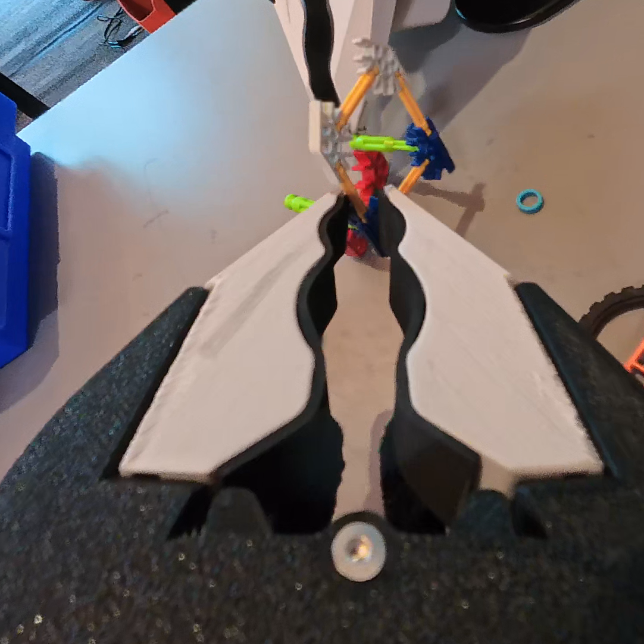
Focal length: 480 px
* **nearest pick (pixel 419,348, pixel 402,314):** Pixel 419,348
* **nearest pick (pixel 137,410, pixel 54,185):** Pixel 137,410
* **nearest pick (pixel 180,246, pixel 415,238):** Pixel 415,238
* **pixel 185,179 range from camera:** 274 millimetres
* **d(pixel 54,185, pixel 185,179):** 126 millimetres
